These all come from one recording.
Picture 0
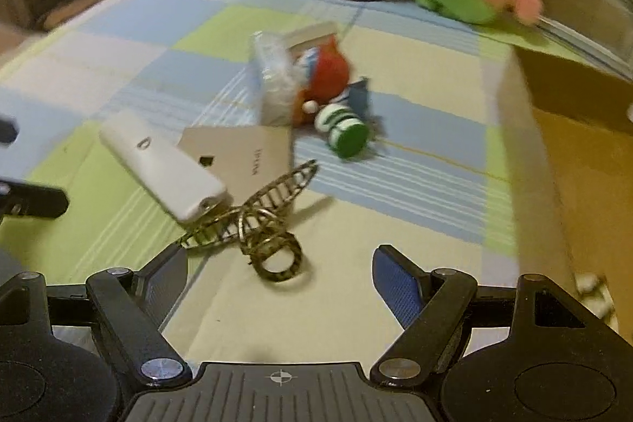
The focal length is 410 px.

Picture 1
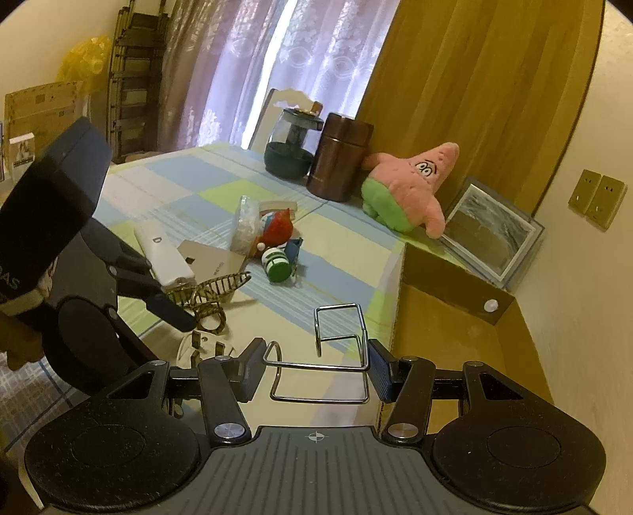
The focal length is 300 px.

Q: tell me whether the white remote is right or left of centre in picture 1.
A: left
